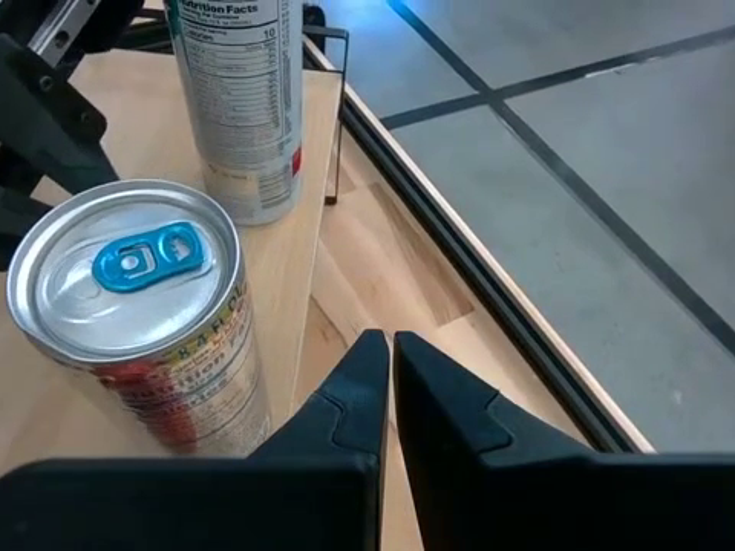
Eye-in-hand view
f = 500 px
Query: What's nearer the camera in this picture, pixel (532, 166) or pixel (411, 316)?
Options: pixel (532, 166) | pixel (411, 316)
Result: pixel (411, 316)
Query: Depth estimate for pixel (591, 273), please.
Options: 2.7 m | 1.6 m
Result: 1.6 m
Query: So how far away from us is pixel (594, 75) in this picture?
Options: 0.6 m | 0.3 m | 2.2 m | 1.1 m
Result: 2.2 m
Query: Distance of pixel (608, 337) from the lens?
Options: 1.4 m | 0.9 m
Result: 1.4 m
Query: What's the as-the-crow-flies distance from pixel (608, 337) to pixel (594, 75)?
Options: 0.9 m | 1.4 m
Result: 1.4 m
